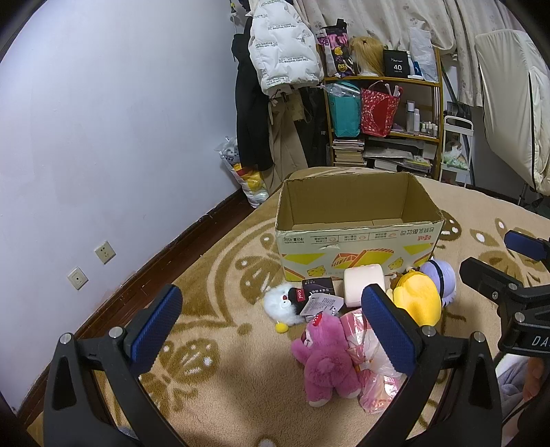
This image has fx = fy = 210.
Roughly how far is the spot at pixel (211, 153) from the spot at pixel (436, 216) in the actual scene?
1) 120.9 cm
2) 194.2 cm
1)
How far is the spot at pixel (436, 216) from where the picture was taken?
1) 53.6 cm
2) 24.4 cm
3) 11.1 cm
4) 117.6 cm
2)
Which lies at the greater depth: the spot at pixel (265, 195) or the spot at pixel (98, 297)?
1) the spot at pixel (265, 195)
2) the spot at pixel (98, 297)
1)
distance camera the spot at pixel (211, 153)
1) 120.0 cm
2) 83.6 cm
1)
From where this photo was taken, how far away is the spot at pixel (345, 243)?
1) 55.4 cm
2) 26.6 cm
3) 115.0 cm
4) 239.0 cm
2)
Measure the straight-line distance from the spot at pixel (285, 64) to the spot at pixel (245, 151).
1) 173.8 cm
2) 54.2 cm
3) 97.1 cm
2)
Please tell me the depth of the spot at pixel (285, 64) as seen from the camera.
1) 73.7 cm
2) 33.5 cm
1)
